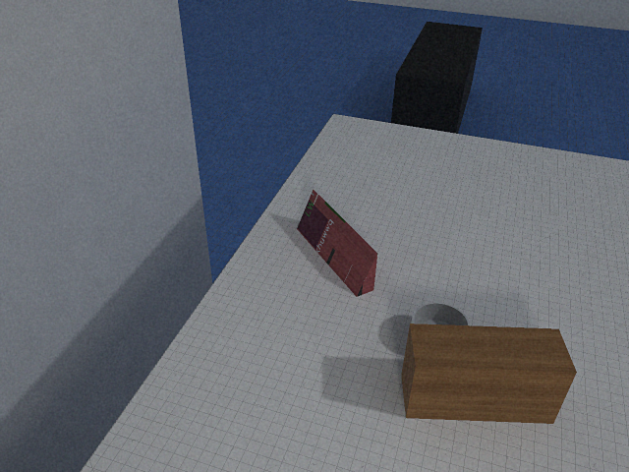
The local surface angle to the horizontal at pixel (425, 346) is 0 deg.
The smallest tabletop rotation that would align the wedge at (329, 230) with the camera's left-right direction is 61 deg.
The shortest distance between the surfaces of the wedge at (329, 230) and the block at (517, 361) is 0.11 metres.
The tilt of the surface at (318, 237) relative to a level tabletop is 67 deg.
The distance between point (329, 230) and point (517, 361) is 0.26 metres.
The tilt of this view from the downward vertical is 53 deg.
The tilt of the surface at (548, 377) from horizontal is 90 deg.
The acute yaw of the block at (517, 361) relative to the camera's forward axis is 89 deg.
